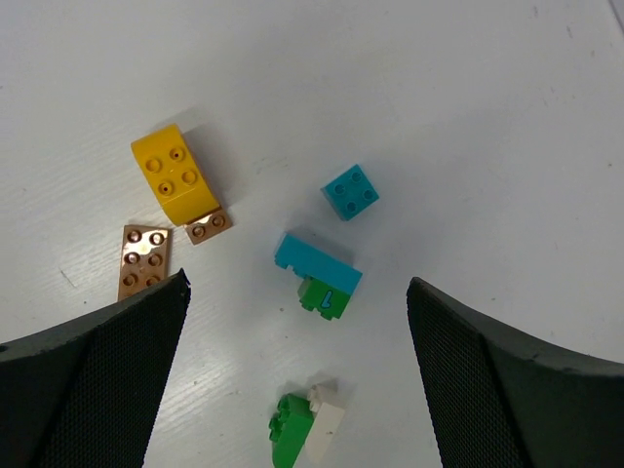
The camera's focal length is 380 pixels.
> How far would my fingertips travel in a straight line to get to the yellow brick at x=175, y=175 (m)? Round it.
Around 0.13 metres to the yellow brick at x=175, y=175.
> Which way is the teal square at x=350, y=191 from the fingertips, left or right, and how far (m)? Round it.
About 0.03 metres right.
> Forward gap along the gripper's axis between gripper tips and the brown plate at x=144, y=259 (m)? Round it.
0.08 metres along the approach axis.
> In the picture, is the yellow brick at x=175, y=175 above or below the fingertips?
The yellow brick at x=175, y=175 appears above the fingertips in the picture.
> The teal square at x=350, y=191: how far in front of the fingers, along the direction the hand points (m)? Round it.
About 0.13 metres along the axis.
